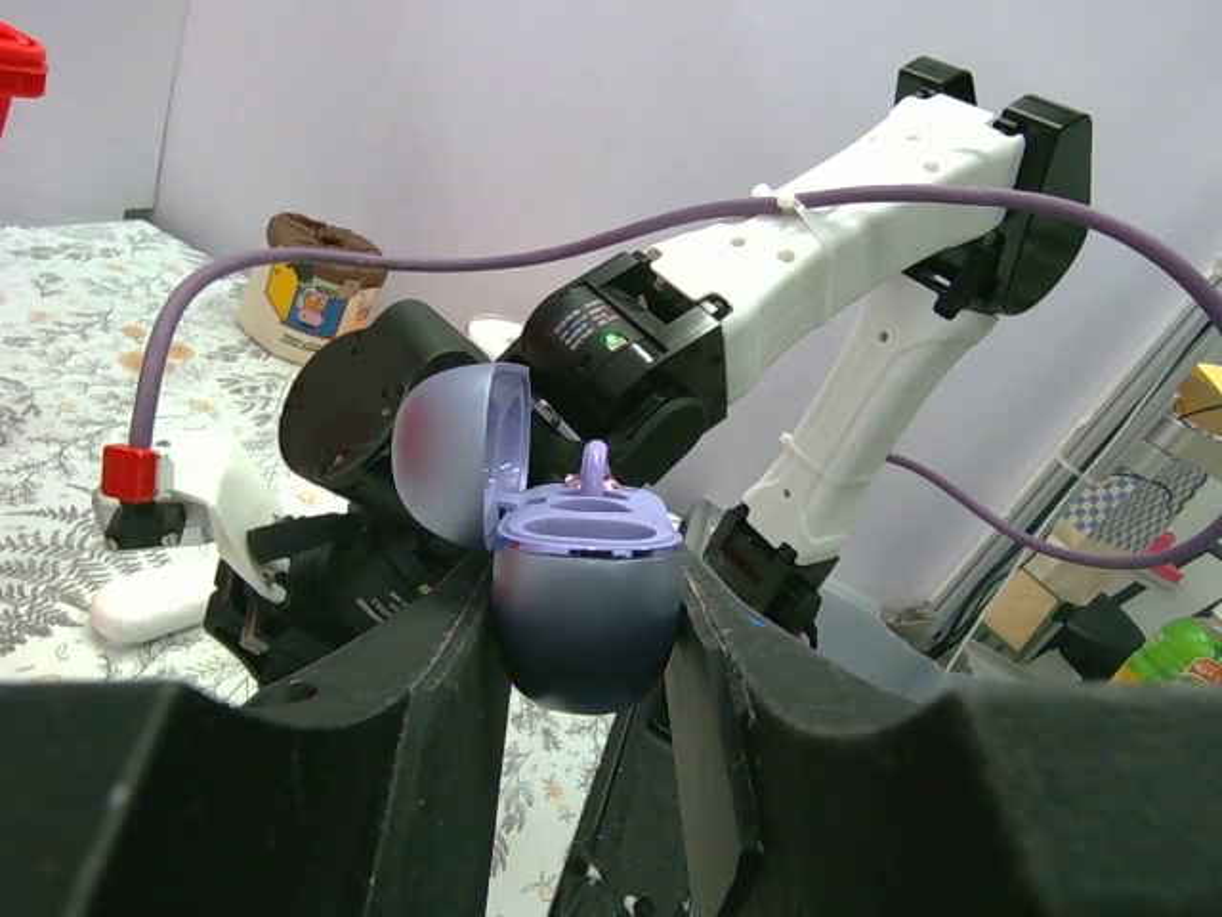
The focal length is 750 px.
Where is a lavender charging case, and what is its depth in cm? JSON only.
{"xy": [587, 553], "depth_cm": 10.9}
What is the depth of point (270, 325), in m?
0.716
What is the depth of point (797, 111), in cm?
70.5
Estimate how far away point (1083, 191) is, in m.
0.366
